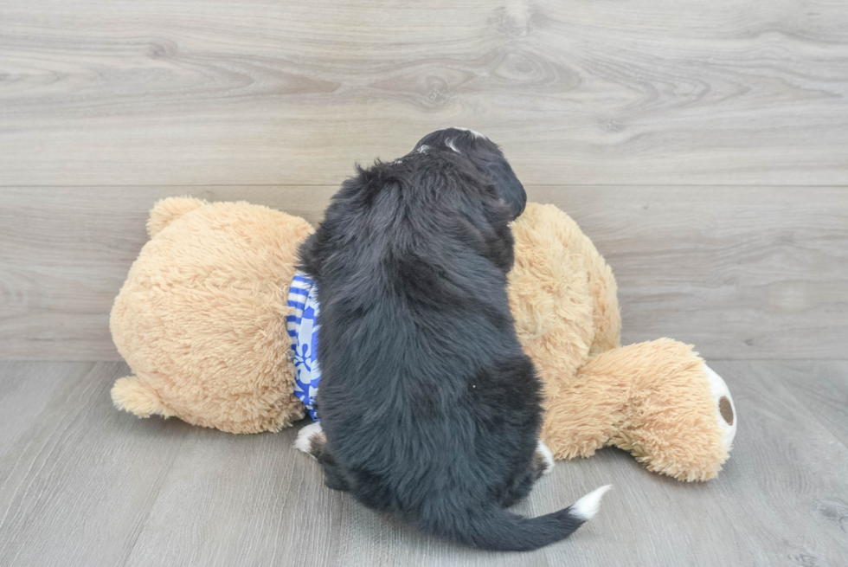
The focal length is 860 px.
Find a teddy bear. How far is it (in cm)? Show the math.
Location: (253, 375)
Edges: (118, 297), (724, 383)
Size in pixels = √((724 − 118)² + (383 − 297)²) = 612 px
Real size ≈ 58.8 cm
Distance = focal length × real size / size in pixels = 860 × 58.8 / 612 = 82.6 cm
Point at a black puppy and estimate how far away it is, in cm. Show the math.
Location: (429, 346)
Edges: (405, 156), (457, 540)
Size in pixels = √((457 − 405)² + (540 − 156)²) = 388 px
Real size ≈ 31.3 cm
Distance = focal length × real size / size in pixels = 860 × 31.3 / 388 = 69.4 cm
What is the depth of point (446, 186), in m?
0.725
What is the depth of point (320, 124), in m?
0.911
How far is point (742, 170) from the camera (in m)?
0.936
